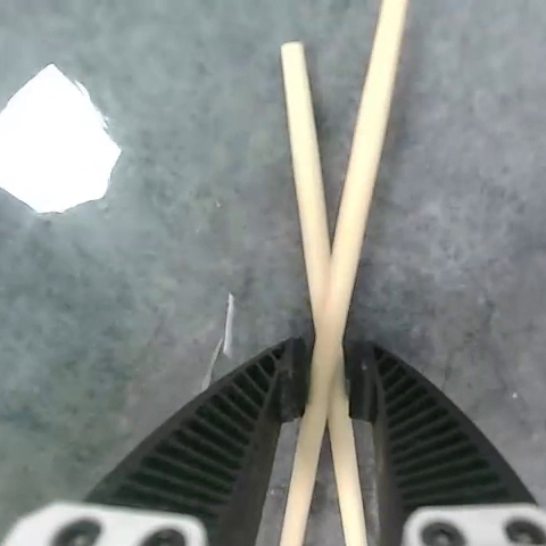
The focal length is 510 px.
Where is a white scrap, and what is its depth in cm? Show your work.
Location: (50, 140)
Edge pixels: (18, 199), (90, 97)
Size in the image = √((90 − 18)² + (199 − 97)²) = 125 px
True size ≈ 2.7 cm
Distance = focal length × true size / size in the image = 510 × 2.7 / 125 = 11.0 cm
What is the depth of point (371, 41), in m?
0.10
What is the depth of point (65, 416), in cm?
12.1
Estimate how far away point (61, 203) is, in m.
0.11
